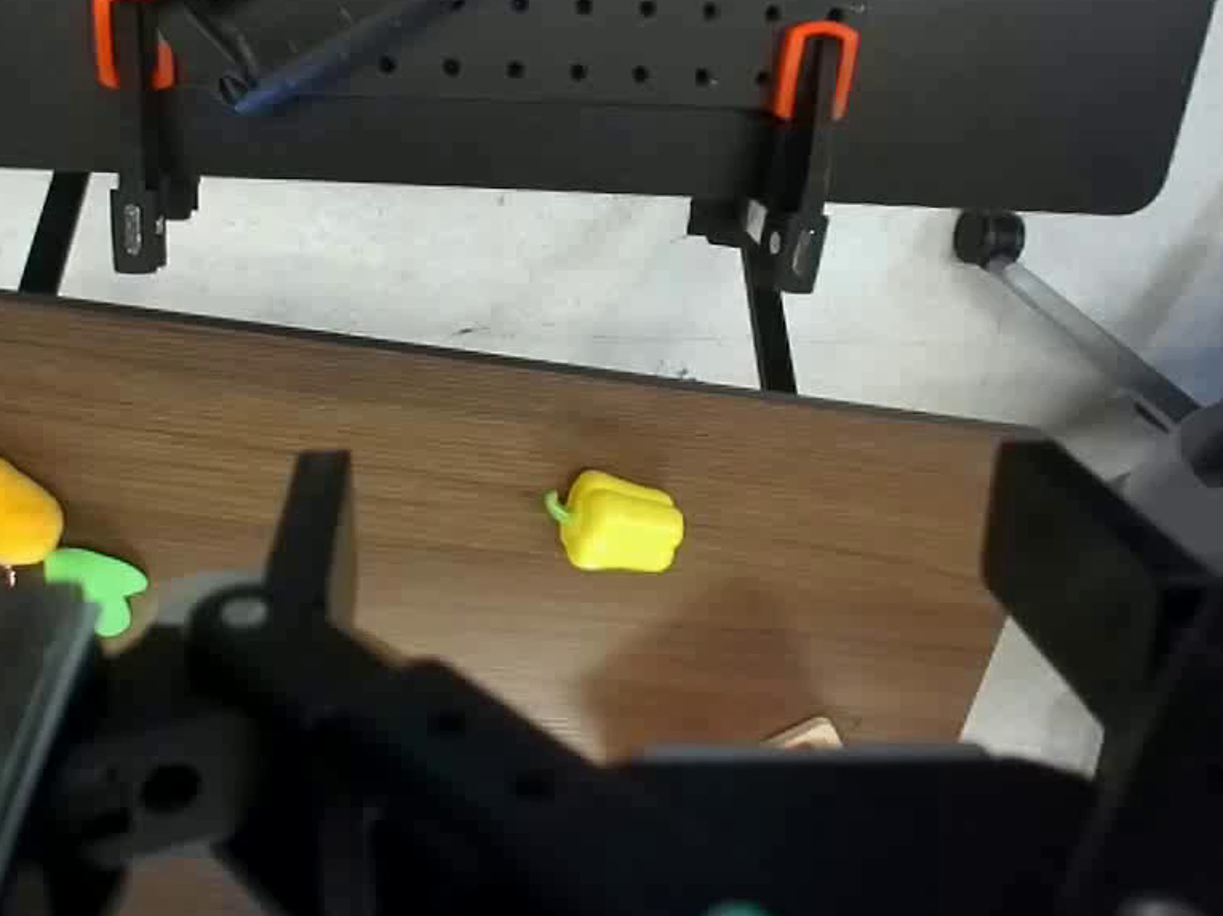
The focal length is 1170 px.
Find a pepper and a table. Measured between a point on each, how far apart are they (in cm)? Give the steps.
Pepper: pixel (621, 523), depth: about 59.4 cm
Table: pixel (448, 422), depth: about 61.2 cm
Gap across the image: about 10.1 cm
Depth gap = 61.2 - 59.4 = 1.8 cm
Straight-line distance = sqrt(gap across the image^2 + depth gap^2) = sqrt(10.1^2 + 1.8^2) = 10.3 cm
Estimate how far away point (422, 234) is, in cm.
130.0
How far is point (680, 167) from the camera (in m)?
0.498
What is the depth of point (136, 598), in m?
0.633
